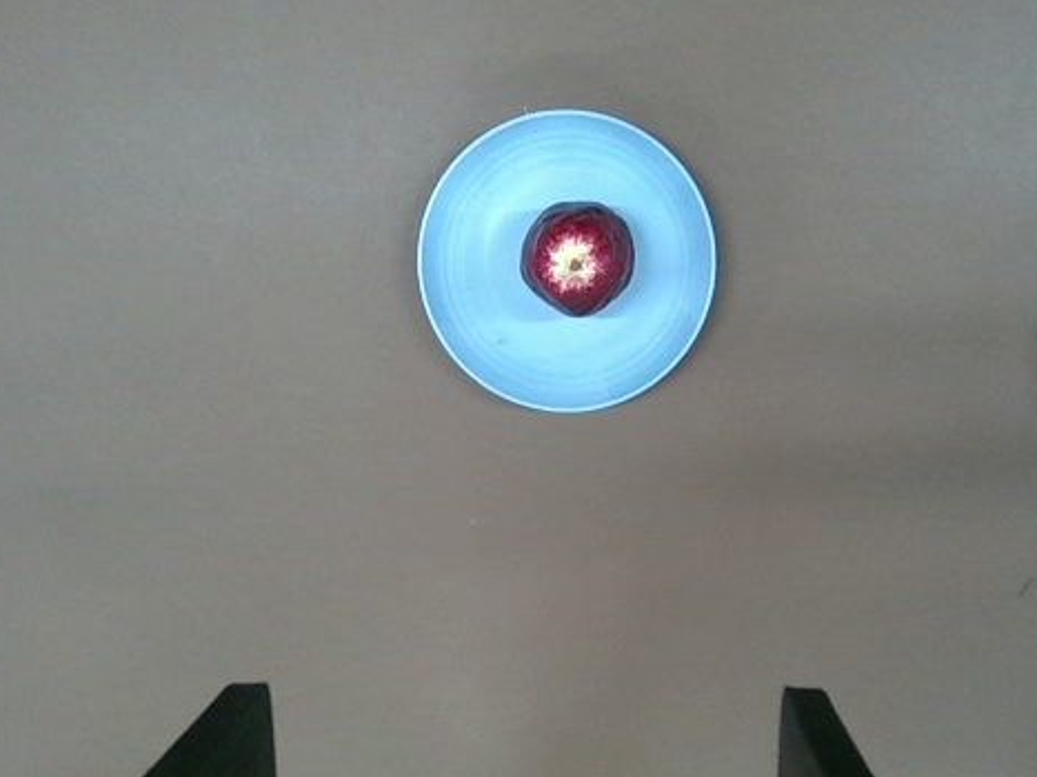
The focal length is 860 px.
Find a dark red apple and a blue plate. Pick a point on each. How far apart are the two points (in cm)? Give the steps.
Dark red apple: at (576, 265), depth ≈ 51.2 cm
Blue plate: at (551, 360), depth ≈ 60.4 cm
Difference across the image ≈ 5.4 cm
Depth difference = 60.4 − 51.2 = 9.2 cm
Distance = √(difference across the image² + depth difference²) = √(5.4² + 9.2²) = 10.7 cm
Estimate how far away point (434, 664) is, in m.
0.667
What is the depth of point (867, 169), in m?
0.576
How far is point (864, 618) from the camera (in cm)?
64.4
